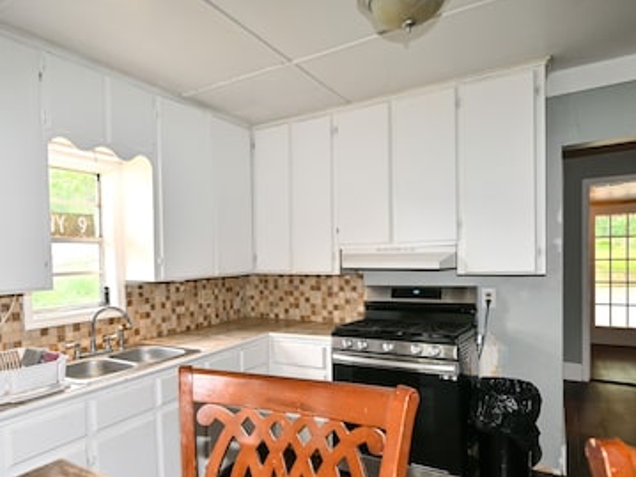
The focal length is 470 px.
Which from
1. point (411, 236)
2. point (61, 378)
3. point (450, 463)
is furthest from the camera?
point (411, 236)

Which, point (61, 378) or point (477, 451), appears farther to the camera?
point (477, 451)

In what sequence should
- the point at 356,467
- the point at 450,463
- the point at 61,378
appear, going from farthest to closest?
1. the point at 450,463
2. the point at 61,378
3. the point at 356,467

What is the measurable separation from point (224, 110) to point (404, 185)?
1.36 meters

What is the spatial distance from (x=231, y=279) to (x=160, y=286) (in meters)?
0.83

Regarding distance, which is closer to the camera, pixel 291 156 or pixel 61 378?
pixel 61 378

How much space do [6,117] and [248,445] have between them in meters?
1.81

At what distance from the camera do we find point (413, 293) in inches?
131

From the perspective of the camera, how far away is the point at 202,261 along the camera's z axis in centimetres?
310

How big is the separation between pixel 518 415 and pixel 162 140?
262 centimetres

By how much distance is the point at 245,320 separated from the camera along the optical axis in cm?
388

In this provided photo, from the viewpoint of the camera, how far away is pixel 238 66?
260 cm

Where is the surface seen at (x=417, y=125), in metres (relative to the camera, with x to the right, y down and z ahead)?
(0.59, -0.70, 3.18)

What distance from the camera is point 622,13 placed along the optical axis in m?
2.44

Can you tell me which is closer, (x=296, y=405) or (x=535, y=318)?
(x=296, y=405)

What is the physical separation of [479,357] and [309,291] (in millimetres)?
1314

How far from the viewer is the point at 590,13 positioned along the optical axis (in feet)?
7.91

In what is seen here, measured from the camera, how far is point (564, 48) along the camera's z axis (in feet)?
9.12

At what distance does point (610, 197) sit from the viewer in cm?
732

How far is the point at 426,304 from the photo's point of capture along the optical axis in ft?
10.8

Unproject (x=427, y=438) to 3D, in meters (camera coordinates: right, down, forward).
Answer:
(0.59, 1.13, 2.66)

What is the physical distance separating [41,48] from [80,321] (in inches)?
55.9

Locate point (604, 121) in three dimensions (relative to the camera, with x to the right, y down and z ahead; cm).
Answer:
(159, -65, 305)
